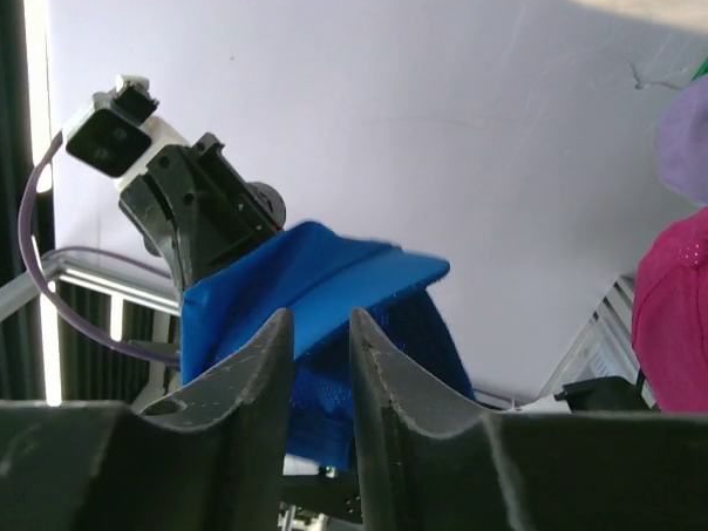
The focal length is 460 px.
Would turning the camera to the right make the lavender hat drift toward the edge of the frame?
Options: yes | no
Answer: no
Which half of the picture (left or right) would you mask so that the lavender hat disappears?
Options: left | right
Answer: right
